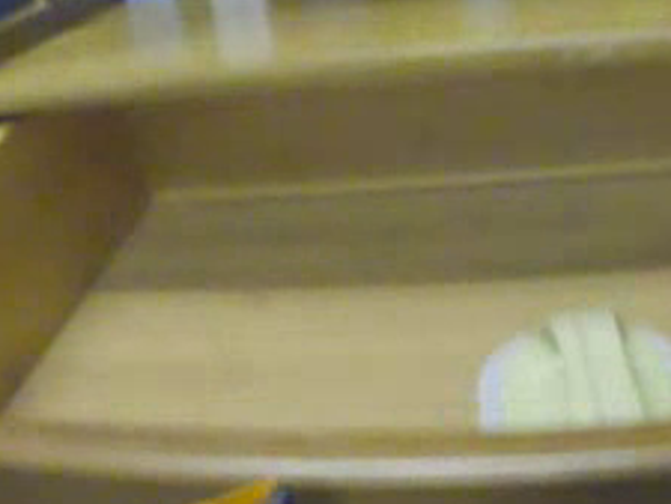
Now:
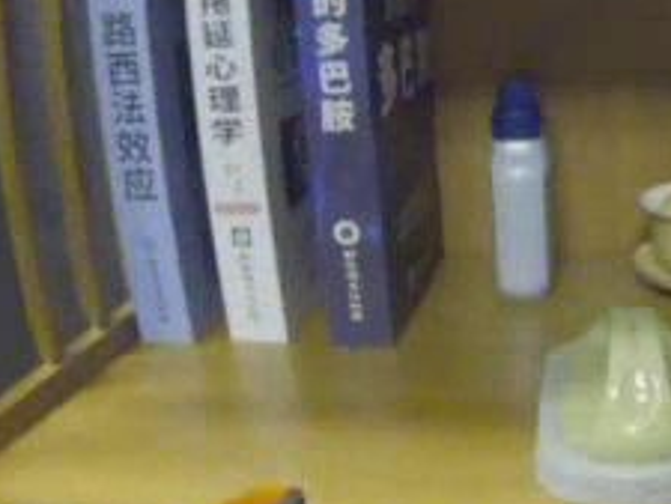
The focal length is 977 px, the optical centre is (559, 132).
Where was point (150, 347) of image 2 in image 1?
[133, 1]
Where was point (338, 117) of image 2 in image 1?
out of view
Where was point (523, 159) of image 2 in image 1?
out of view
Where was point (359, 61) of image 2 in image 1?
out of view
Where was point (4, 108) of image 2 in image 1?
out of view
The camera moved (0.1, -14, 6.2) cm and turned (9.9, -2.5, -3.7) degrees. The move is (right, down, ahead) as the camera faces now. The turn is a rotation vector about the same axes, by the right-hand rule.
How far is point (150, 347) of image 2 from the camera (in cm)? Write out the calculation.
In image 1: (133, 1)
Lens distortion: too large to triangulate
Depth by eye: about 47.7 cm
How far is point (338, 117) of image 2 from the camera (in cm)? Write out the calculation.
In image 1: out of view, so can't triangulate
Depth by eye: about 45.9 cm
